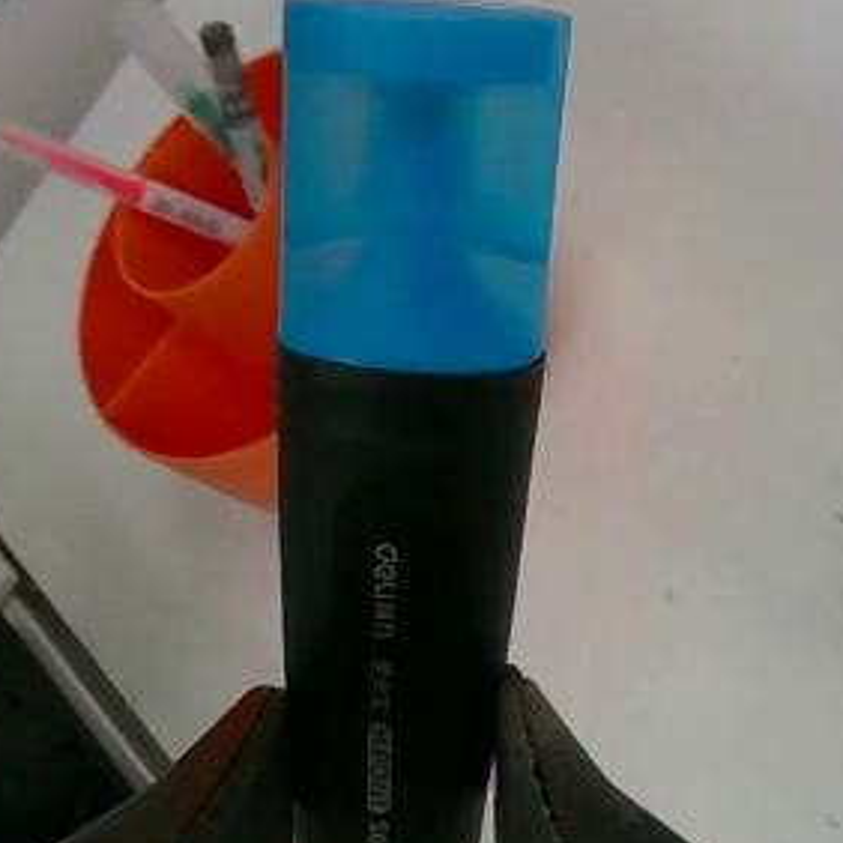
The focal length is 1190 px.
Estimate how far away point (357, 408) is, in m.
0.117
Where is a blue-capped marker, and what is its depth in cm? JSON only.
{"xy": [422, 100], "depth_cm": 10.3}
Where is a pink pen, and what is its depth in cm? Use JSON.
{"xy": [171, 204], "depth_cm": 37.1}
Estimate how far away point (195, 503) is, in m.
0.484
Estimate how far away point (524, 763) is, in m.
0.112
